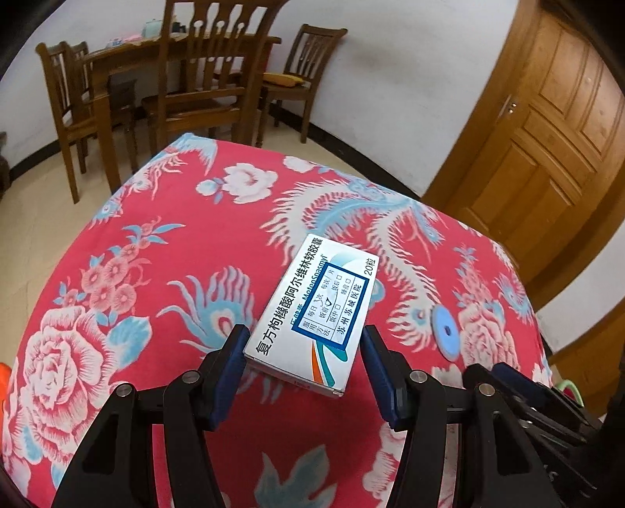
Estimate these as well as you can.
For the red floral tablecloth at (176, 274) versus the surface at (289, 161), closer to the camera is the red floral tablecloth at (176, 274).
The camera is separated from the surface at (208, 272) by 0.160 m.
The nearer to the camera, of the surface at (247, 88) and the surface at (206, 403), is the surface at (206, 403).
The surface at (311, 113) sits 1.531 m from the camera.
The direct distance between the surface at (311, 113) and the red floral tablecloth at (176, 274) works out to 1.799 m.
The camera sees the surface at (467, 198) at a depth of 1.231 m.
Looking through the camera, the surface at (278, 258) is about 0.184 m away.
